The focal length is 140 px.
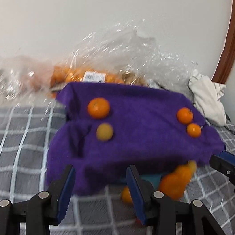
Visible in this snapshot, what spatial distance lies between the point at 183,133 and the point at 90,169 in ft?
0.760

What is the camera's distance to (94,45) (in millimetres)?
370

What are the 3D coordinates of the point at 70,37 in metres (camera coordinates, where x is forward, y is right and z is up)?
(0.355, -0.136, 0.250)

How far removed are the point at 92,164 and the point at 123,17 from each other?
43.5 cm

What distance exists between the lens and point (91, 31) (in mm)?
361

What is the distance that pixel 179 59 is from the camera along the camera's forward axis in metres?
0.422

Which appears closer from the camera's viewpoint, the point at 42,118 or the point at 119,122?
the point at 42,118

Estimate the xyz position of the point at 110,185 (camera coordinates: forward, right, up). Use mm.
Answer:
(169, -8, -91)

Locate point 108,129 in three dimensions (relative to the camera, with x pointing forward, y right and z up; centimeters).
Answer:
(21.6, -1.4, -1.9)

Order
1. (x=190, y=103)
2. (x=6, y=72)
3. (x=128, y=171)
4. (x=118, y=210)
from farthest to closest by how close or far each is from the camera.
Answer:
(x=190, y=103)
(x=6, y=72)
(x=118, y=210)
(x=128, y=171)

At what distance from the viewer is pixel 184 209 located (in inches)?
2.51

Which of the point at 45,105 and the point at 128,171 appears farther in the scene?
the point at 45,105

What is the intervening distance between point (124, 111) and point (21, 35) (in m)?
0.394

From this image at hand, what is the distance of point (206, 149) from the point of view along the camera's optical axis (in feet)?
0.725

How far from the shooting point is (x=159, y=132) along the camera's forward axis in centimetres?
27.3

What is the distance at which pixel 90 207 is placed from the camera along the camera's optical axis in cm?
13.8

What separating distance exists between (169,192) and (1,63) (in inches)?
16.86

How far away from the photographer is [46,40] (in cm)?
33.7

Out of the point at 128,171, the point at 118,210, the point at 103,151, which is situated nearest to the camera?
the point at 128,171

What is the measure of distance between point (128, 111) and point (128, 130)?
0.063 m

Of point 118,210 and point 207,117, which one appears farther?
point 207,117

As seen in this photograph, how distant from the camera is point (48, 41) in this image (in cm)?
34.2

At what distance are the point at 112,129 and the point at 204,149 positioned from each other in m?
0.181
